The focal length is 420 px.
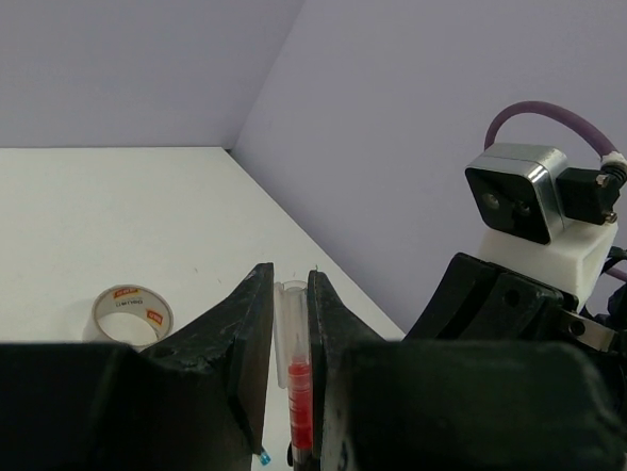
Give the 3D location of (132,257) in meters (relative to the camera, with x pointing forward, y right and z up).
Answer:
(0.558, -0.244, -0.029)

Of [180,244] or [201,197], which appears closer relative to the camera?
[180,244]

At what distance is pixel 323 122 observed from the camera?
820 mm

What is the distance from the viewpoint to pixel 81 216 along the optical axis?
0.566 meters

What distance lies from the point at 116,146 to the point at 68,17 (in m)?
0.240

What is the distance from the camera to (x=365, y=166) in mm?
788

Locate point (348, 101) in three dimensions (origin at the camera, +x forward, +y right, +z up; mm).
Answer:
(782, 66, 250)

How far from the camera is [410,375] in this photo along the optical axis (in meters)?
0.033

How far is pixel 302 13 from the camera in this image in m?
0.801

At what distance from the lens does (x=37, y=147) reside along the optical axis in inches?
24.39

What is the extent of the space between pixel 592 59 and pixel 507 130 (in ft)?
0.448

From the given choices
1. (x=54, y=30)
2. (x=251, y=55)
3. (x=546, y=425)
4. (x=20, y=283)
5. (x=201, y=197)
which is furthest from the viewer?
(x=251, y=55)

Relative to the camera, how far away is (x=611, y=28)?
0.553 metres

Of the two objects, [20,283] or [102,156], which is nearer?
[20,283]

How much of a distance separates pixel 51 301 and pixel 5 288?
0.046 m

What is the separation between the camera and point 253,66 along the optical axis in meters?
0.820

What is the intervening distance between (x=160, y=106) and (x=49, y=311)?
1.388ft
